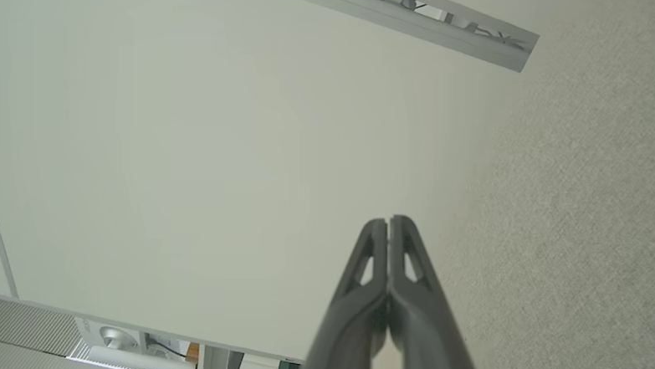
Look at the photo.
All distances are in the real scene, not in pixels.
Euclidean distance the point at x=586, y=7 to the point at x=273, y=128	63.4 centimeters
Euclidean distance the point at x=17, y=105 to the point at x=555, y=262	104.2 centimeters
Euclidean distance the point at x=623, y=119 to the point at x=358, y=330	22.5 centimeters
